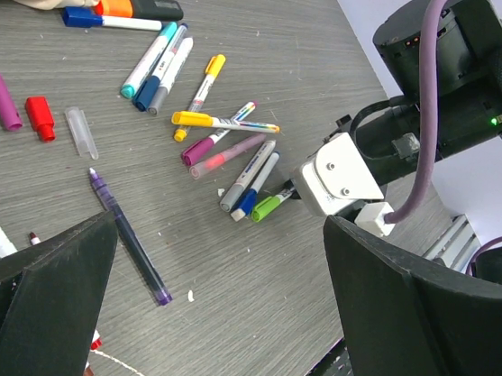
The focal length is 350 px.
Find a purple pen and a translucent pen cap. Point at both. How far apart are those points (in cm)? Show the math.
Purple pen: at (127, 234), depth ≈ 27.1 cm
Translucent pen cap: at (75, 114), depth ≈ 28.0 cm
Offset across the image ≈ 10.4 cm
Depth offset = 28.0 - 27.1 = 0.9 cm
Straight-line distance = √(offset across the image² + depth offset²) = √(10.4² + 0.9²) = 10.4 cm
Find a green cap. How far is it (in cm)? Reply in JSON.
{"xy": [269, 203], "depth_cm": 36.6}
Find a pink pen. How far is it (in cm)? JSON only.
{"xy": [215, 161], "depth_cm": 34.7}
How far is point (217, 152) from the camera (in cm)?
36.6
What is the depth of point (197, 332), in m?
0.28
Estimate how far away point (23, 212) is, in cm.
23.9
